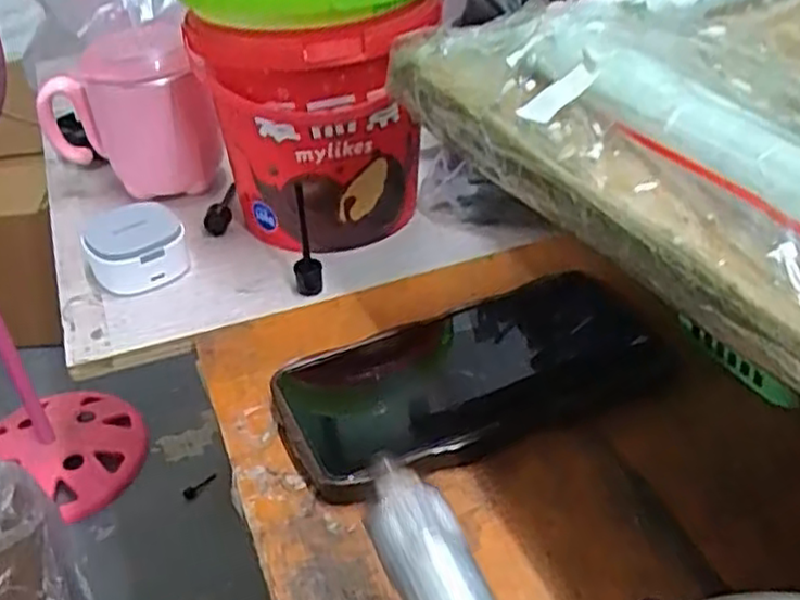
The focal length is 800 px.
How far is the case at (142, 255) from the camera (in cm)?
45.9
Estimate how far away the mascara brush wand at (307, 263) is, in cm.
41.5
